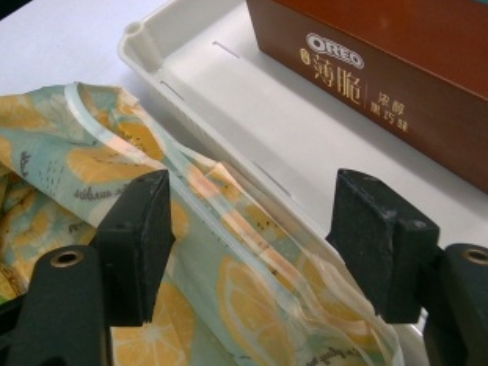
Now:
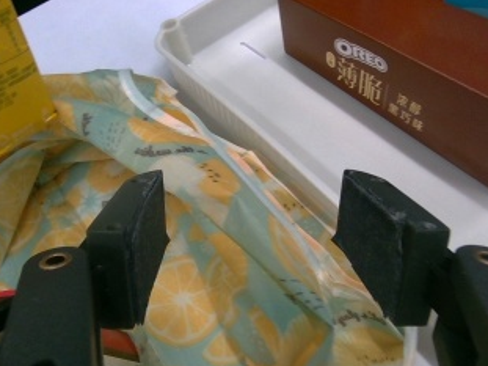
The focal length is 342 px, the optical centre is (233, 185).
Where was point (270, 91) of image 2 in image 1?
[244, 94]
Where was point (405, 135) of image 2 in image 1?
[391, 137]
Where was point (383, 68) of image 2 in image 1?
[360, 64]
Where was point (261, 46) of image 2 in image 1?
[234, 44]
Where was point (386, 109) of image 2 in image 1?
[368, 108]
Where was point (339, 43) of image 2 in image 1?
[312, 38]
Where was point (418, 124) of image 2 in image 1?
[403, 125]
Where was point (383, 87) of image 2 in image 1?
[362, 85]
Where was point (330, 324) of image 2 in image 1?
[310, 364]
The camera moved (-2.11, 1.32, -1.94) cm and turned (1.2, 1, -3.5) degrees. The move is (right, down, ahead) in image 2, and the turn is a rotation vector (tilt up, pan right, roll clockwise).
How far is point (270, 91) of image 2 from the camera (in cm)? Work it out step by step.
In image 1: (244, 94)
Lens distortion: small
Without the rotation = (244, 94) rotated by (-1.2, -1, 3.5) degrees = (243, 102)
Parallax in x = 243 - 270 = -27 px
Pixels from centre = 243 - 233 = 10 px
Depth = (focal length * move right - pixels from centre * move ahead) / parallax = (342 * (-2.11) - 10 * (-1.94)) / (-27) = (-721.62 - (-19.4)) / (-27) = -702.22 / (-27) = 26.0 cm
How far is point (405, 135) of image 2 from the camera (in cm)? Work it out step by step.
In image 1: (391, 137)
Lens distortion: small
Without the rotation = (391, 137) rotated by (-1.2, -1, 3.5) degrees = (386, 154)
Parallax in x = 386 - 405 = -19 px
Pixels from centre = 386 - 233 = 153 px
Depth = (focal length * move right - pixels from centre * move ahead) / parallax = (342 * (-2.11) - 153 * (-1.94)) / (-19) = (-721.62 - (-296.82)) / (-19) = -424.8 / (-19) = 22.4 cm
